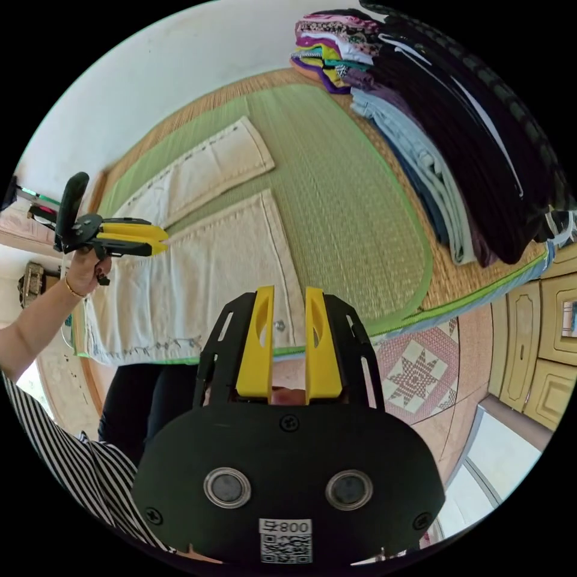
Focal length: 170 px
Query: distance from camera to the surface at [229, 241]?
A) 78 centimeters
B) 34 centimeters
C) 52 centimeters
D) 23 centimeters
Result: D
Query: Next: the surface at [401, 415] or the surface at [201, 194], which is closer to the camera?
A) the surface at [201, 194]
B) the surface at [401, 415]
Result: A
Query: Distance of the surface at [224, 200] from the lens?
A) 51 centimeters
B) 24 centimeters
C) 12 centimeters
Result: B
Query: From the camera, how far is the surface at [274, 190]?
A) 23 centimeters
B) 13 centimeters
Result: A
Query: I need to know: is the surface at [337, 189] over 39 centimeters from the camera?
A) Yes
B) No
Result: B
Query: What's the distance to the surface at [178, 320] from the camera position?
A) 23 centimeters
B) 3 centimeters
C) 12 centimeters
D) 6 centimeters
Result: A
